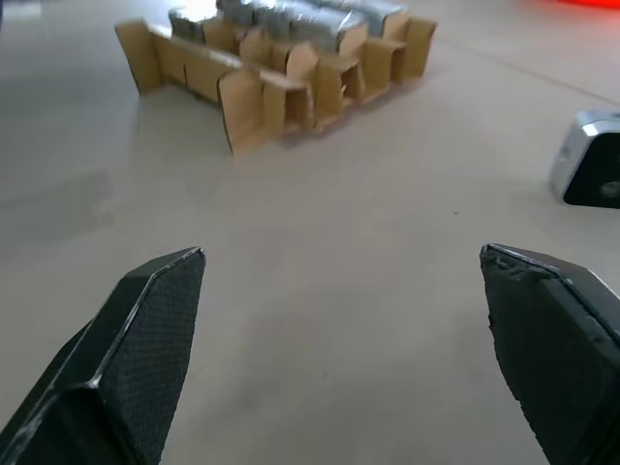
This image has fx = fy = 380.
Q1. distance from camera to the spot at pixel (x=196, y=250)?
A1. 9.6 centimetres

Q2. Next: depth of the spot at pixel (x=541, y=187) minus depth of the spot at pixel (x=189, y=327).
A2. 10.7 centimetres

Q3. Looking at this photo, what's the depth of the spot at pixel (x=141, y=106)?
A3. 29.1 centimetres

